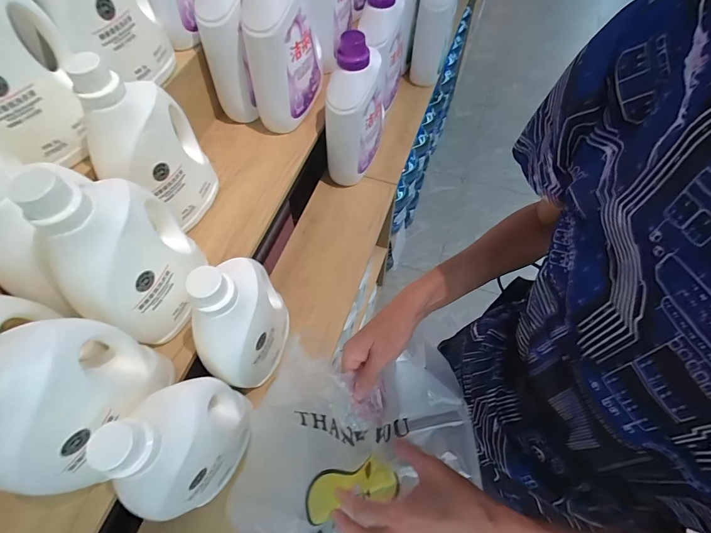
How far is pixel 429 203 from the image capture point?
1830mm

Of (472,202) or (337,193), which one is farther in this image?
(472,202)

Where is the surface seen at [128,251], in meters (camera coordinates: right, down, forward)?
(-0.298, -0.019, 0.470)

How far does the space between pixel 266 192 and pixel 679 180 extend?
70.5cm

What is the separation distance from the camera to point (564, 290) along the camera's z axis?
1.007ft

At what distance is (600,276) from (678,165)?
0.096 m

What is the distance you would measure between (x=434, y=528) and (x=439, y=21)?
1170mm

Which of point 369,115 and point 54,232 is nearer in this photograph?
point 54,232

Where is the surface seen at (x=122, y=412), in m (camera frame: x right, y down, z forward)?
(-0.297, 0.185, 0.457)

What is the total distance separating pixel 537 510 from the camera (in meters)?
0.453

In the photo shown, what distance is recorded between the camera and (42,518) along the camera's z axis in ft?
1.606

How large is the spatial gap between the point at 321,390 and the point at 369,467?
11.8 cm

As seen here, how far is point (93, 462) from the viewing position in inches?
14.36

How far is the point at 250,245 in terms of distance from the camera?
72.9 centimetres

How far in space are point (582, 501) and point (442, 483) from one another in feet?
0.573

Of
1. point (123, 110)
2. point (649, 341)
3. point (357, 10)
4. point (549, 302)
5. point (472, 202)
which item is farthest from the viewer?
point (472, 202)

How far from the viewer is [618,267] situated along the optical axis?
0.251 m

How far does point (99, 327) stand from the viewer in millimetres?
436

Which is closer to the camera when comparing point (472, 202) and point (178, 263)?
point (178, 263)

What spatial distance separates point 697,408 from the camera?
0.212 metres

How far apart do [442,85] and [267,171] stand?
86.5 cm

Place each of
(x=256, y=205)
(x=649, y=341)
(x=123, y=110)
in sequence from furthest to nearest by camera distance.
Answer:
1. (x=256, y=205)
2. (x=123, y=110)
3. (x=649, y=341)

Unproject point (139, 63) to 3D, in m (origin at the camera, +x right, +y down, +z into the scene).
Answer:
(-0.390, -0.365, 0.646)
